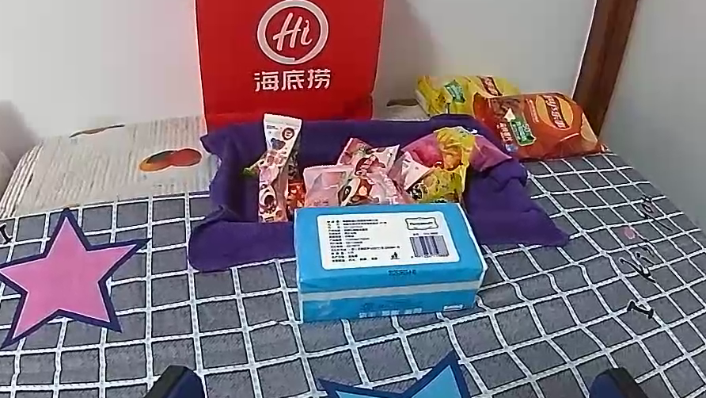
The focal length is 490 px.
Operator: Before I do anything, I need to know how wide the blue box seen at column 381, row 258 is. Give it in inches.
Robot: 3.8
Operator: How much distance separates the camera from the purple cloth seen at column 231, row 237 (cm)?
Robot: 43.6
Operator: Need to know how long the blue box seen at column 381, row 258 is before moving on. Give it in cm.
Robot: 15.5
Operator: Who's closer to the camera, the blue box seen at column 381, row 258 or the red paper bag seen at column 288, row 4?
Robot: blue box
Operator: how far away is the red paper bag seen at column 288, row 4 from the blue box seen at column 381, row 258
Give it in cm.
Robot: 32.3
